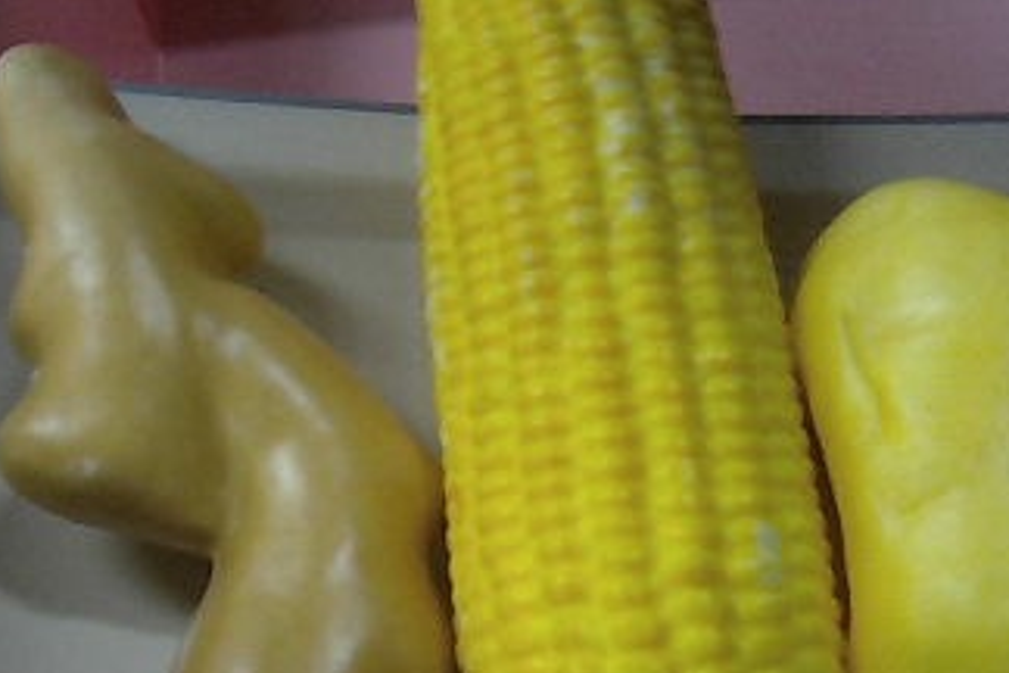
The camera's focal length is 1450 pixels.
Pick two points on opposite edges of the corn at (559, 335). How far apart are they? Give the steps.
Actual span ≈ 4.7 cm
Opposite edges: (433, 347), (783, 314)
Span in the image = √((783 − 433)² + (347 − 314)²) = 352 px
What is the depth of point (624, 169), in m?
0.19
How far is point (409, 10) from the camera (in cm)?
38.1
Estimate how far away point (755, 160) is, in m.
0.23
